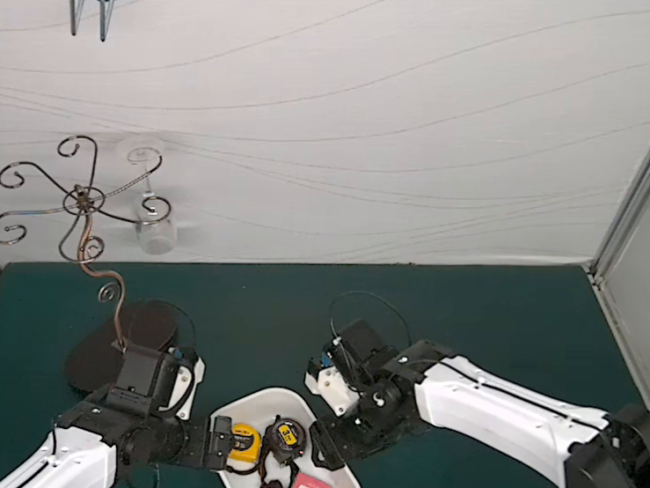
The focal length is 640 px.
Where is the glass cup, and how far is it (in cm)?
(156, 232), 102.7 cm
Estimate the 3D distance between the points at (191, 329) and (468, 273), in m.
0.559
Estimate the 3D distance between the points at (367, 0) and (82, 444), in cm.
70.2
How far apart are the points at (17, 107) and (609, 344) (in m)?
1.059
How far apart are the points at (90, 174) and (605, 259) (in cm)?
95.8
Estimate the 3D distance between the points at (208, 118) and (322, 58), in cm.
20.3
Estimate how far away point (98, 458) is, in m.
0.586
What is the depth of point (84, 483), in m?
0.573
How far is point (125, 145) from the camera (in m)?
0.915
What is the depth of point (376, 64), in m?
0.963
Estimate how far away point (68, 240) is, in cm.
81.9
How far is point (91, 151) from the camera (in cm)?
92.1
